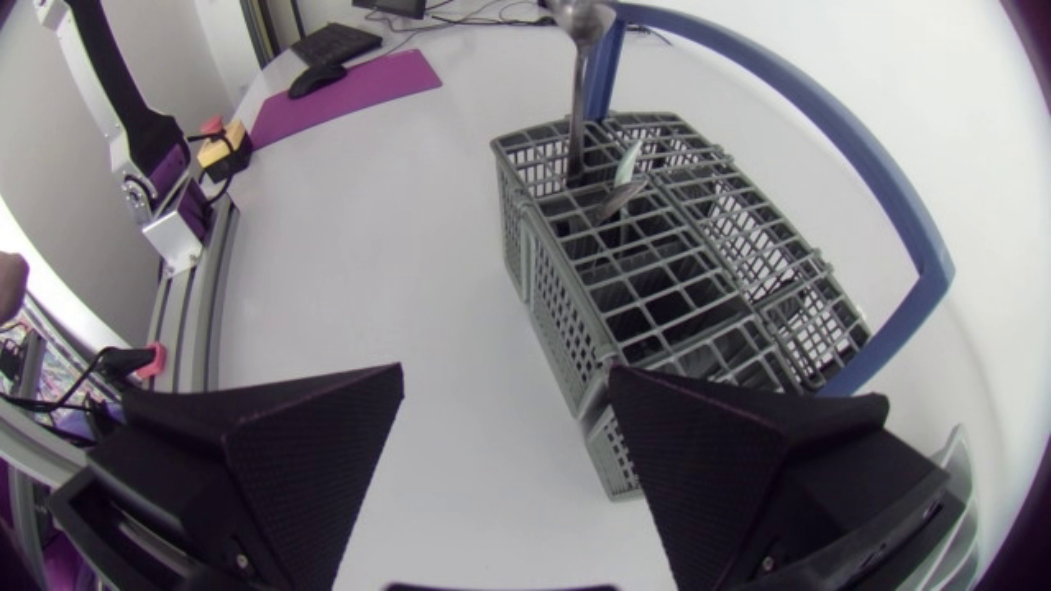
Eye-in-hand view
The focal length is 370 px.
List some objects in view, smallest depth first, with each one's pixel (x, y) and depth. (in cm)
gray plastic cutlery basket: [702, 276], 15.4 cm
black computer mouse: [312, 79], 56.8 cm
purple mouse pad: [404, 73], 58.5 cm
black keyboard: [335, 43], 72.5 cm

